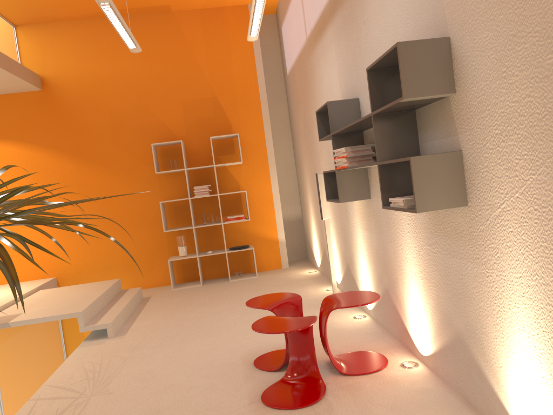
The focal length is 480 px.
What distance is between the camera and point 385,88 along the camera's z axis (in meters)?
2.67

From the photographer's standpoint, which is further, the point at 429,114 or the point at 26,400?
the point at 26,400

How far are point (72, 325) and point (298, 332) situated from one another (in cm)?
490

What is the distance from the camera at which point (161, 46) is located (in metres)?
6.76

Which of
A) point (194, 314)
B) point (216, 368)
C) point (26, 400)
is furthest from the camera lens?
point (26, 400)

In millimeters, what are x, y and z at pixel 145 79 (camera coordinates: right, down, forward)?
(-1848, -1802, 6758)

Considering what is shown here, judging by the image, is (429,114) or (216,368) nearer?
(429,114)

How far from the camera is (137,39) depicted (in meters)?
6.72

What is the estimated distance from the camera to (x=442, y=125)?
2395 mm

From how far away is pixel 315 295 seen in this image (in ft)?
17.1

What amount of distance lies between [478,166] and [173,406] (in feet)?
7.33

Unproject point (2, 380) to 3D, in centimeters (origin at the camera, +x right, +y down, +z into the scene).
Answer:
(-286, 180, 499)

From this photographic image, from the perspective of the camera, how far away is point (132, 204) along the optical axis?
6808 mm

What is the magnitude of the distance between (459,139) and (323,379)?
5.66ft

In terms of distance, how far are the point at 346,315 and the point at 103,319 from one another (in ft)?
7.86

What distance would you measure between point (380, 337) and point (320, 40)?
9.36ft

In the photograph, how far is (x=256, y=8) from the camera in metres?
4.17

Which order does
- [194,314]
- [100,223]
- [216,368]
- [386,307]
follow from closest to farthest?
[216,368] → [386,307] → [194,314] → [100,223]

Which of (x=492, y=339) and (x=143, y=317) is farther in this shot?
(x=143, y=317)

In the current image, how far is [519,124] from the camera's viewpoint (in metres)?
1.79

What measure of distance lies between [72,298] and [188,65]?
3.54m

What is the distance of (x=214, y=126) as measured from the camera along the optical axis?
6.89 m

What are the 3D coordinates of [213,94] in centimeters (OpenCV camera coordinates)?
(-91, -162, 687)
